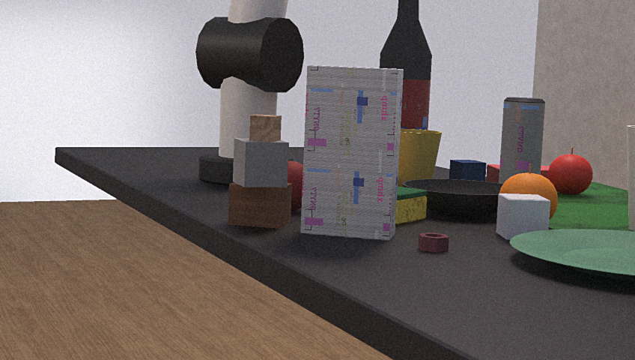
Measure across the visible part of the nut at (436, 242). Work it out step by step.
Physical span ~ 2.7 cm
Edges: (419, 241), (448, 243)
Span in pixels = sqrt((448 - 419)**2 + (243 - 241)**2) = 29 px
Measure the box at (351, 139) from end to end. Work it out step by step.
Physical span ~ 16.7 cm
Edges: (346, 237), (355, 66)
Span in pixels = sqrt((355 - 346)**2 + (237 - 66)**2) = 171 px
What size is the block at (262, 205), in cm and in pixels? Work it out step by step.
Physical span ~ 6.5 cm
Edges: (228, 205), (290, 205)
Span in pixels = 290 - 228 = 62 px
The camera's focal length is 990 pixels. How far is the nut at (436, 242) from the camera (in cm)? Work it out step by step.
Depth = focal length * physical span / span in pixels = 990 * 2.7 / 29 = 92.2 cm
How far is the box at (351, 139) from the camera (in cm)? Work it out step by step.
Depth = focal length * physical span / span in pixels = 990 * 16.7 / 171 = 96.7 cm
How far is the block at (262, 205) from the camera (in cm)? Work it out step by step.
Depth = focal length * physical span / span in pixels = 990 * 6.5 / 62 = 103.8 cm
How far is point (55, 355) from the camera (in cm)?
268.2
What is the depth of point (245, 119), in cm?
133.2
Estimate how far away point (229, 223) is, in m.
1.018
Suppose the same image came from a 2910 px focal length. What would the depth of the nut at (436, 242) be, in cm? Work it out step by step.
Depth = focal length * physical span / span in pixels = 2910 * 2.7 / 29 = 270.9 cm
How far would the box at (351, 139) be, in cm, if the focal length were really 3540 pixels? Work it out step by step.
Depth = focal length * physical span / span in pixels = 3540 * 16.7 / 171 = 345.7 cm
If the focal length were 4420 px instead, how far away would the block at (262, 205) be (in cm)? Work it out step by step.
Depth = focal length * physical span / span in pixels = 4420 * 6.5 / 62 = 463.4 cm
